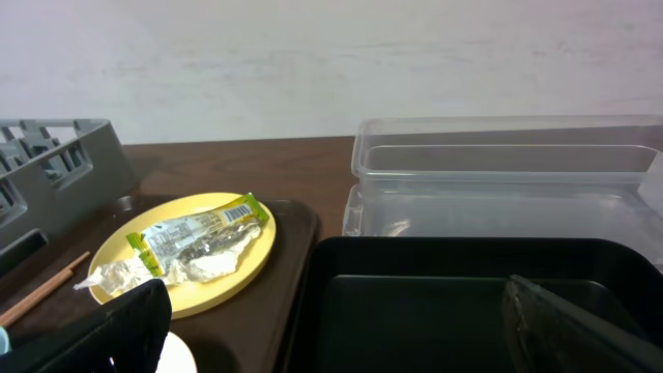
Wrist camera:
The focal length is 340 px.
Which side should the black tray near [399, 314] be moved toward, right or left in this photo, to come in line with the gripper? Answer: Left
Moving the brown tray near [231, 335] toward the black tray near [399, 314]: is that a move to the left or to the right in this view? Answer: Right
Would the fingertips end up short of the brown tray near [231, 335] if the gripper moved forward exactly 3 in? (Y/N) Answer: Y
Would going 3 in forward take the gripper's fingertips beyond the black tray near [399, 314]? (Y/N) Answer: N
